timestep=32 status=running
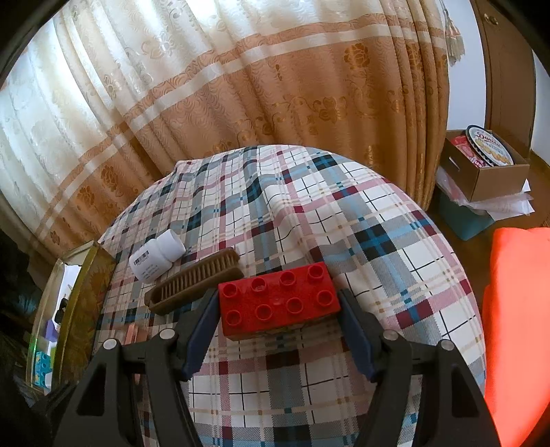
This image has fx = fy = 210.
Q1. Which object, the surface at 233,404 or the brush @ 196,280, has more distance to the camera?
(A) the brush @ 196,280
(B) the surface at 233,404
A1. (A) the brush @ 196,280

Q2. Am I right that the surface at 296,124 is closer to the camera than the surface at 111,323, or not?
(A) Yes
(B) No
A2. (B) No

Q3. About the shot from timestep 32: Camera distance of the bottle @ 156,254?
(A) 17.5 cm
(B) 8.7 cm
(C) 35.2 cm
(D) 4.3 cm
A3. (A) 17.5 cm

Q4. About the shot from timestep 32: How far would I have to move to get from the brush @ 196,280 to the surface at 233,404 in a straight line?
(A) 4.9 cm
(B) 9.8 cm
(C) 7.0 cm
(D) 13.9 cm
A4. (B) 9.8 cm

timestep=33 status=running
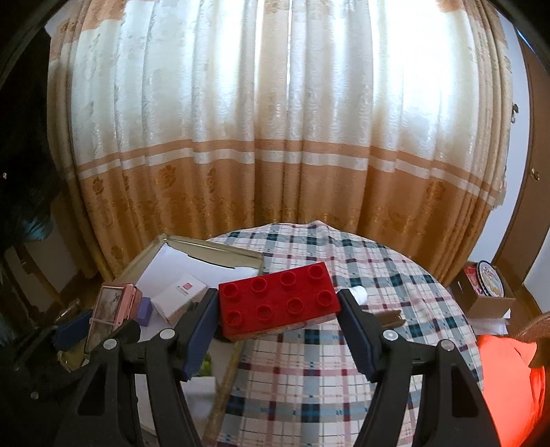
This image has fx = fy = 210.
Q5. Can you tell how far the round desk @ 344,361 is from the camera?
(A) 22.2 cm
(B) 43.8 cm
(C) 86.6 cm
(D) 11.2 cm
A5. (A) 22.2 cm

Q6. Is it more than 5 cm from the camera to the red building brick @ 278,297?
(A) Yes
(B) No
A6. (A) Yes

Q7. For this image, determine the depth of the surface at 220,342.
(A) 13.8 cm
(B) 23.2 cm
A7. (B) 23.2 cm

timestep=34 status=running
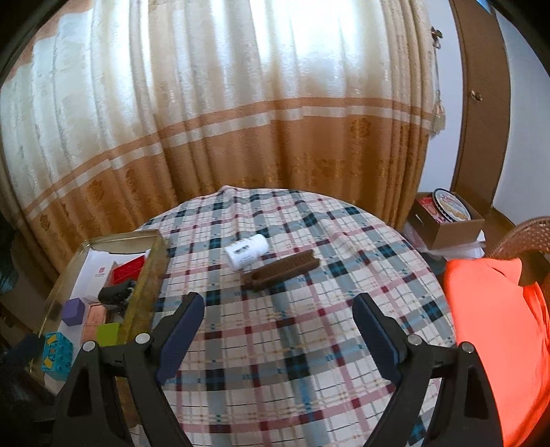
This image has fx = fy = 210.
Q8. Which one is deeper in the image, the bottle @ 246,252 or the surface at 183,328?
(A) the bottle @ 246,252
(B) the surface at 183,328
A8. (A) the bottle @ 246,252

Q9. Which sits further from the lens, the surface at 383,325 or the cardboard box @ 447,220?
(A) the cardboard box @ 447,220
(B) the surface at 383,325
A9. (A) the cardboard box @ 447,220

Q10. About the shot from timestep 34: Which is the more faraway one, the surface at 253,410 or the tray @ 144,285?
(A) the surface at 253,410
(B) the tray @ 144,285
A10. (B) the tray @ 144,285

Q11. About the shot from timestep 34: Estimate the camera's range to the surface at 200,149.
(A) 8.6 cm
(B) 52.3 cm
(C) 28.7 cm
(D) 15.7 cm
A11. (B) 52.3 cm

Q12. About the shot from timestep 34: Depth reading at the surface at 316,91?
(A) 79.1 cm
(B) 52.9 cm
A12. (B) 52.9 cm

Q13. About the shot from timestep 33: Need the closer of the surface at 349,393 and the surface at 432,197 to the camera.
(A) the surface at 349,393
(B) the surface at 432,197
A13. (A) the surface at 349,393

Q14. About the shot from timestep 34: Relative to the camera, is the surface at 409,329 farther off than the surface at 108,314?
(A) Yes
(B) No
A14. (B) No

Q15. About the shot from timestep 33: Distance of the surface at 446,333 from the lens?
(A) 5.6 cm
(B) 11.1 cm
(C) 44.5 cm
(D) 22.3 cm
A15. (D) 22.3 cm

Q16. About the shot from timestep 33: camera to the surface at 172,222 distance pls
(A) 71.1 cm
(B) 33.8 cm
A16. (A) 71.1 cm

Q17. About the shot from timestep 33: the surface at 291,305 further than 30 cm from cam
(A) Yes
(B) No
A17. (B) No

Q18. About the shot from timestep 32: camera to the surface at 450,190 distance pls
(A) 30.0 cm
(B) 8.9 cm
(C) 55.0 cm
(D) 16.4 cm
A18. (C) 55.0 cm

